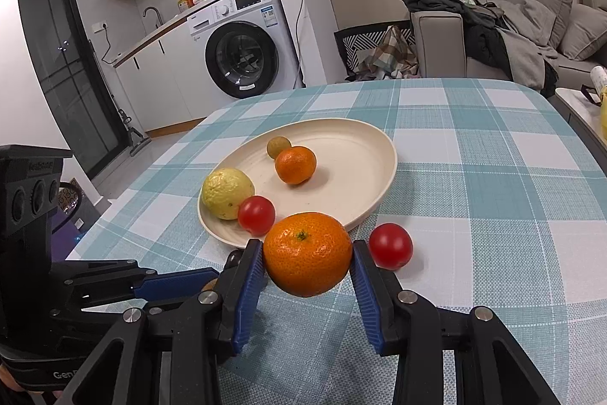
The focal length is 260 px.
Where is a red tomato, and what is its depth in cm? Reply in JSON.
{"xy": [390, 242], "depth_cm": 15.1}
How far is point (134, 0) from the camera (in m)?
1.64
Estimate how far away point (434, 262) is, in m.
0.16
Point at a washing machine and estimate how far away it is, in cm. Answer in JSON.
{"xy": [241, 34], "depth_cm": 119.9}
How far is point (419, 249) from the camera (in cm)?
16.8
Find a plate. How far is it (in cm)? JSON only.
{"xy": [356, 157], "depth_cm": 26.5}
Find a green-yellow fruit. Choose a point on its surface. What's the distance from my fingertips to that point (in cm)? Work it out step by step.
Where the fingertips would meet: at (308, 256), depth ≈ 12.9 cm
Green-yellow fruit: at (226, 188), depth ≈ 21.4 cm
Forward = object depth − fingertip depth = 21.4 − 12.9 = 8.5 cm
Right of the fingertips ≈ -6.8 cm
Down from the fingertips ≈ -3.3 cm
Total distance = √(forward² + right² + down²) = √(8.5² + (-6.8)² + (-3.3)²) = 11.4 cm
